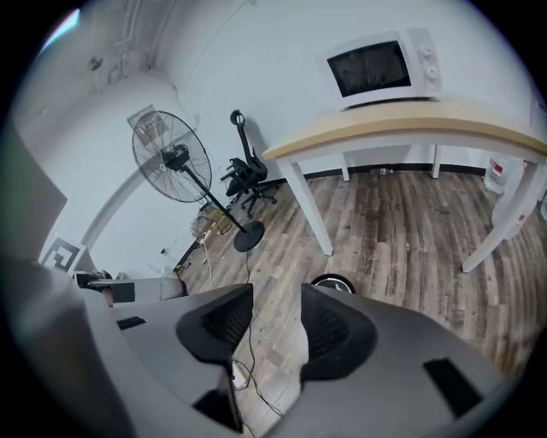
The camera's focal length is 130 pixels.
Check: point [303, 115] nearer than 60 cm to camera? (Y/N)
N
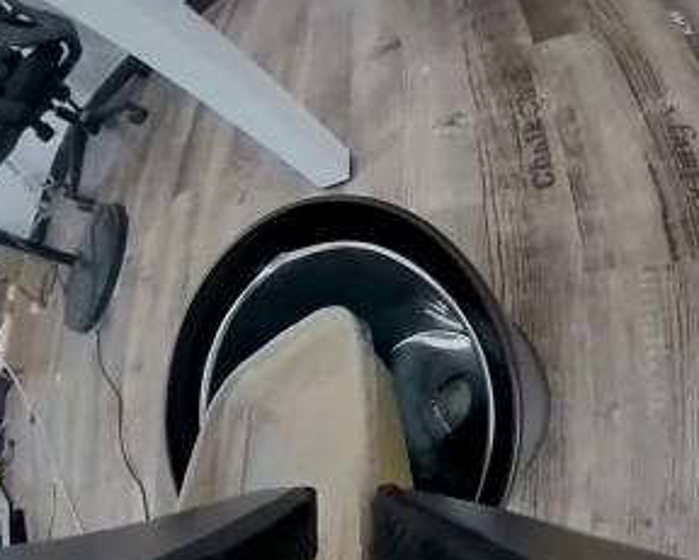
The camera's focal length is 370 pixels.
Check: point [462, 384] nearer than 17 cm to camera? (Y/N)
N
